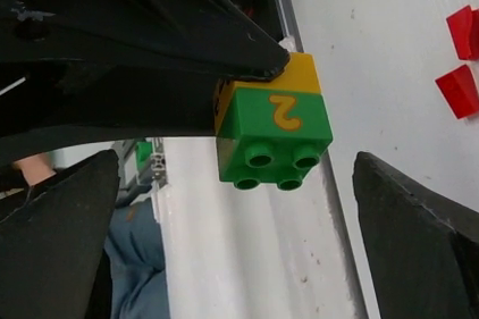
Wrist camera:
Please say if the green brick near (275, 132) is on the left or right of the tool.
right

